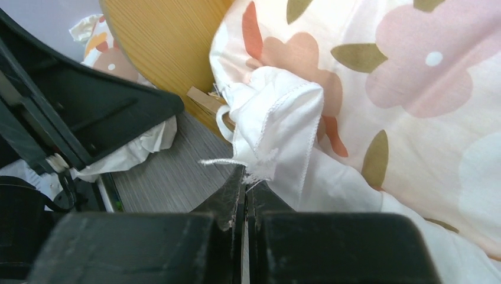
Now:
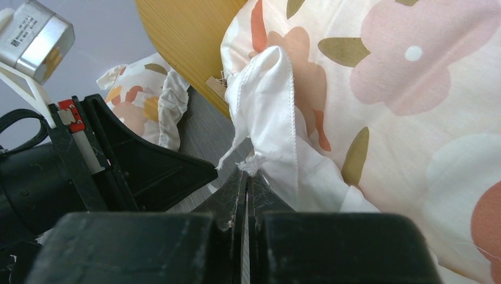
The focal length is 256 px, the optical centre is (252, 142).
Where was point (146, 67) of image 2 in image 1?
hidden
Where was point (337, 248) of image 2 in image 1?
on the gripper
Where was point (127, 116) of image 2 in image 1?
[119, 61]
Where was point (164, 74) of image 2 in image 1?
hidden
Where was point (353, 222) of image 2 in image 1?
on the gripper
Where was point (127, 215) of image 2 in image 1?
on the gripper
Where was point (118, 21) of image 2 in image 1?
out of view
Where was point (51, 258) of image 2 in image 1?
on the gripper
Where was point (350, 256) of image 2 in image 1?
on the gripper
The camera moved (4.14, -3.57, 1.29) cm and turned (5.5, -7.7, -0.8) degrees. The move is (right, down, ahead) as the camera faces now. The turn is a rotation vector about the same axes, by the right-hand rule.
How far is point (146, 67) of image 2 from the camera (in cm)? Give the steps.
In image 1: hidden, so can't triangulate
Estimated depth ≈ 39.4 cm
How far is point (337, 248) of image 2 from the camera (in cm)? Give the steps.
In image 1: it moves with the camera, so can't triangulate
Estimated depth ≈ 3.2 cm
